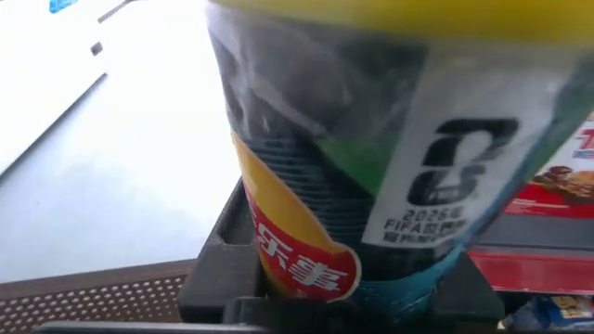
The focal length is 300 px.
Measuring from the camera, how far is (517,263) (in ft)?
0.94

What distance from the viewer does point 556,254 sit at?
287 millimetres

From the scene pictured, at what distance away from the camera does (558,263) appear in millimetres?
286

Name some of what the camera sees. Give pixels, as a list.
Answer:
- can (372, 167)

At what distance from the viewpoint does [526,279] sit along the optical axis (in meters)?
0.29

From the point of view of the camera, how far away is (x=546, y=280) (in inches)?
11.29
